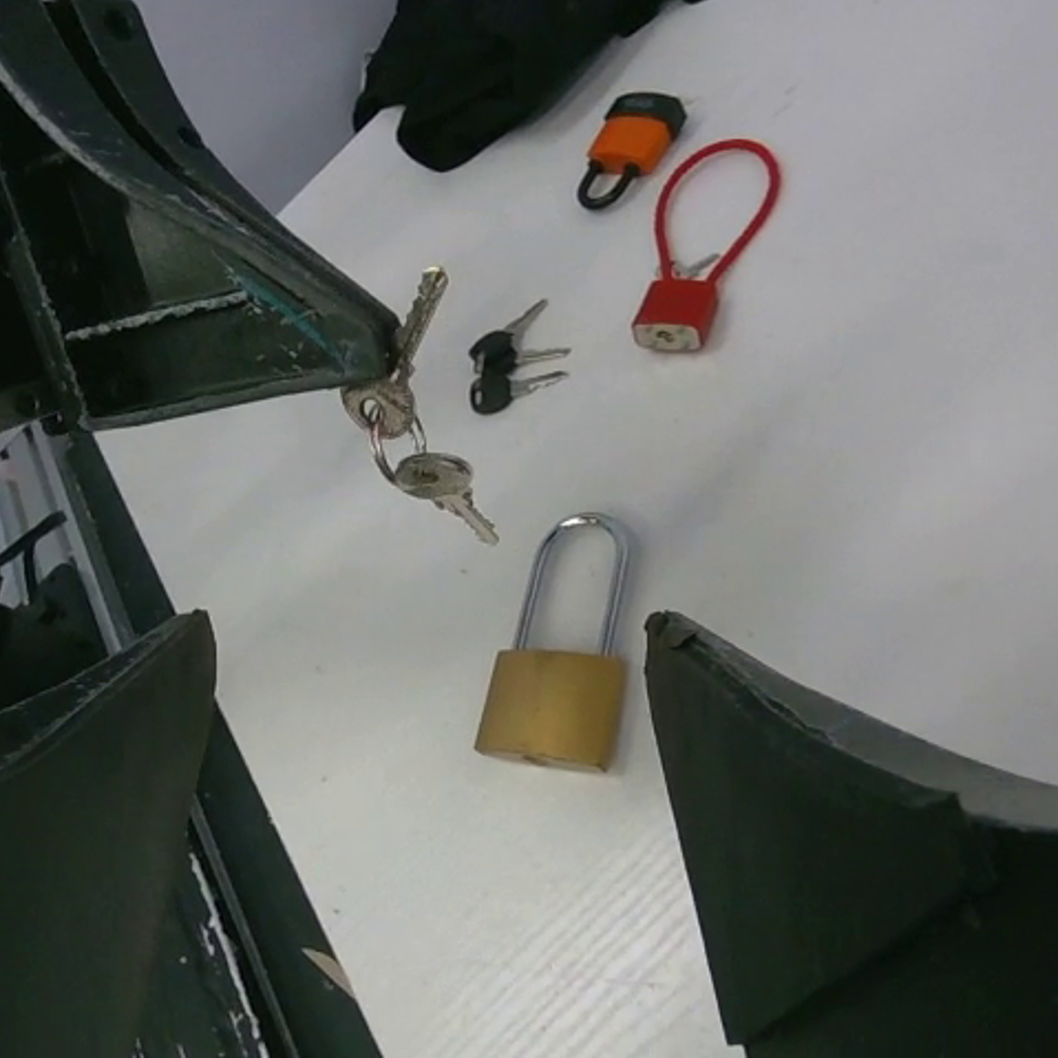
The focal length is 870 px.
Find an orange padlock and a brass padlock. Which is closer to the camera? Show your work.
Orange padlock: at (643, 124), depth ≈ 48.3 cm
Brass padlock: at (555, 699), depth ≈ 34.4 cm
Compare the depths: 34.4 < 48.3
Closer: brass padlock
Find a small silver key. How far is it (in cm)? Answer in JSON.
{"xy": [436, 478], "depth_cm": 20.4}
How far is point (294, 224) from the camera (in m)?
0.68
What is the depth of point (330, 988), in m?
0.36
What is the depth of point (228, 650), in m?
0.48
